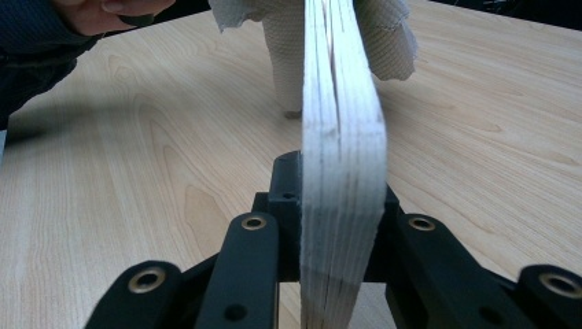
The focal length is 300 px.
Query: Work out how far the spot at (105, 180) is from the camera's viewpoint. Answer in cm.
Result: 22.6 centimetres
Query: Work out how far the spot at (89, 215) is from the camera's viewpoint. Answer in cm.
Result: 20.0 centimetres
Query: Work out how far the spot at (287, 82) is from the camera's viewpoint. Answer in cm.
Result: 23.4 centimetres
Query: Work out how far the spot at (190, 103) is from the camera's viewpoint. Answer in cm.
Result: 30.3 centimetres
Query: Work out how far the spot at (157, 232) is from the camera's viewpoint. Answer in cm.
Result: 18.6 centimetres
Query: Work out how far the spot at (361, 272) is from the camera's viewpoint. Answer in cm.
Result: 6.1 centimetres
